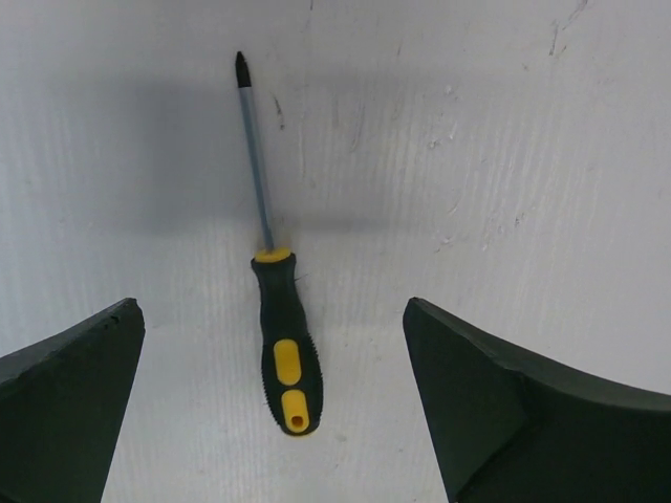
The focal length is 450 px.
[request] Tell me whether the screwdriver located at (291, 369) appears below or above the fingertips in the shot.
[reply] below
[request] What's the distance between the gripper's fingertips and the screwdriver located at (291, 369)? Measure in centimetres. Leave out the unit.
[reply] 4.3
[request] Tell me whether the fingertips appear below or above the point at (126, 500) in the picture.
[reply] above
